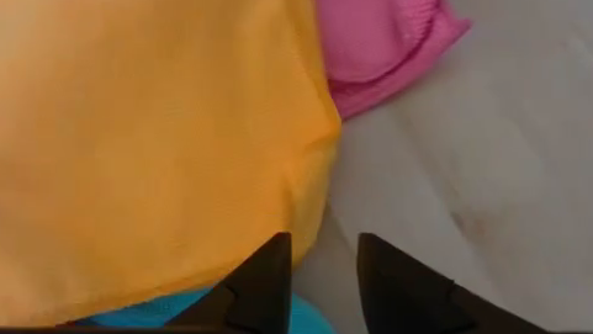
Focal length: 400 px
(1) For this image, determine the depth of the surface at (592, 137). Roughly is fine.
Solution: 172 mm.
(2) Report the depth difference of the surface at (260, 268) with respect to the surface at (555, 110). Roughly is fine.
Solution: -96 mm.
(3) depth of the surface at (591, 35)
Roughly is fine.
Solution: 181 mm.
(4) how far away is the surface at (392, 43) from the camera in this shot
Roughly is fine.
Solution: 181 mm.
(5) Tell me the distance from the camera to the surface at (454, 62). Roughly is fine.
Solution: 187 mm.
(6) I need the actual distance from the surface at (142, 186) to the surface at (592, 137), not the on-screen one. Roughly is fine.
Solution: 193 mm.
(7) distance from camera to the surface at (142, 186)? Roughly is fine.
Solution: 166 mm.
